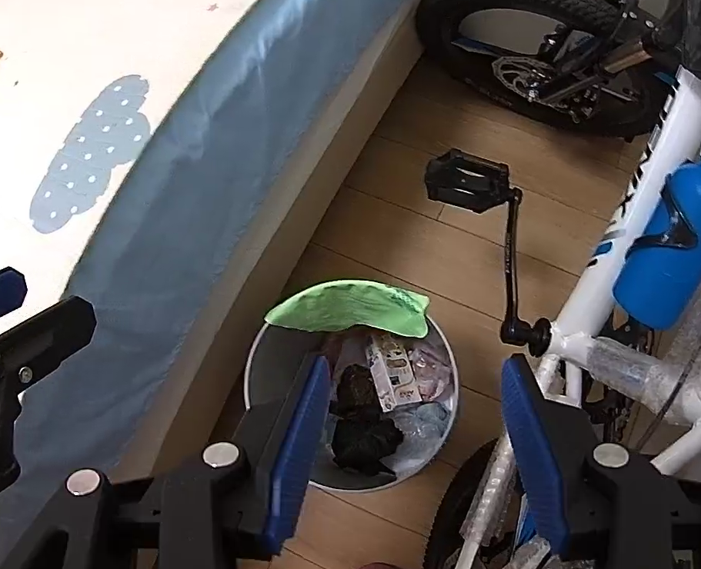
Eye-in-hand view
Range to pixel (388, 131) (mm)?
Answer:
About 882 mm from the camera.
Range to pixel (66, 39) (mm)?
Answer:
About 425 mm from the camera.
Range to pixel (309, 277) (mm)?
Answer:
About 821 mm from the camera.
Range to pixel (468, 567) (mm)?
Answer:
About 425 mm from the camera.
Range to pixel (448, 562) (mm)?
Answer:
About 499 mm from the camera.
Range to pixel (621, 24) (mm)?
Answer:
About 395 mm from the camera.
